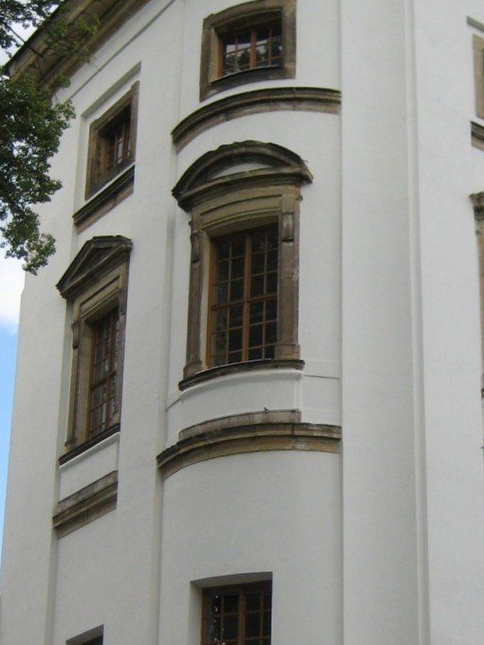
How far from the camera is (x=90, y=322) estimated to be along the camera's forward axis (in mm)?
22763

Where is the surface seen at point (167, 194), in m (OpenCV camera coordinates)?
(-1.01, -1.74, 21.27)

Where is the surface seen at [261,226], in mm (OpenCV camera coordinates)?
(258, -1233, 19837)

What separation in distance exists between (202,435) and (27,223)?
12.1 ft

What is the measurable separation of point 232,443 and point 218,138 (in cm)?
451

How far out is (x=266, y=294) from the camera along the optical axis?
19412 mm

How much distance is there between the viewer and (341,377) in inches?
724

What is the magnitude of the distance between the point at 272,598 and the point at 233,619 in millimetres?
699

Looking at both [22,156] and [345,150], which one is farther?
[345,150]

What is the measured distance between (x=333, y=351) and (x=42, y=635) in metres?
6.14

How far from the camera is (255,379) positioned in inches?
731

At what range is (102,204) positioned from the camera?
23202 mm

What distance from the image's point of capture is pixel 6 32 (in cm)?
1580

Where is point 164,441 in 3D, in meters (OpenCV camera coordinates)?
(-0.99, 1.52, 19.45)

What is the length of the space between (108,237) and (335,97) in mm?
4160

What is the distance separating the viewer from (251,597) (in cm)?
1774

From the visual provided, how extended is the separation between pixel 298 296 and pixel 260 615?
13.2ft

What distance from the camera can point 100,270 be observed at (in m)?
22.5

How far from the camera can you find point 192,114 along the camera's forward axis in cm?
2094
